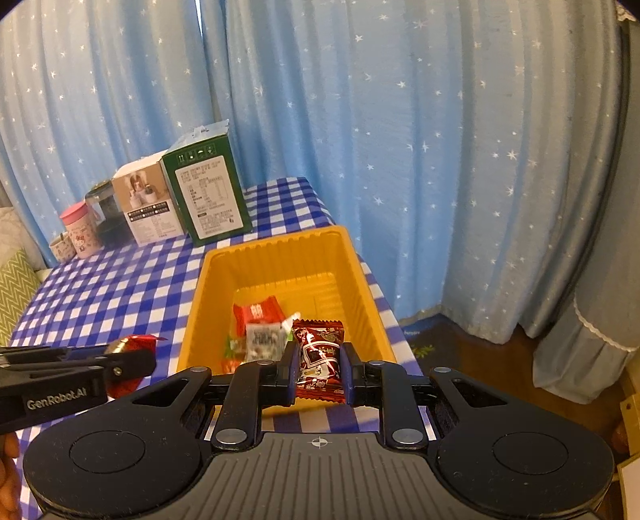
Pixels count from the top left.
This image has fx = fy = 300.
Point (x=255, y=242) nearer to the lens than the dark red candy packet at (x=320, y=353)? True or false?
False
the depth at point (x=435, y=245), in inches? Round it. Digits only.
40
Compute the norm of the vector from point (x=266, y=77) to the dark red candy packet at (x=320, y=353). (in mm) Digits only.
724
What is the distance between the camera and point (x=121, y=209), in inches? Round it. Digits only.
25
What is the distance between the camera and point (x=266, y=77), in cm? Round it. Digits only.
64
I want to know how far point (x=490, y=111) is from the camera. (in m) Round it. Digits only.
0.65
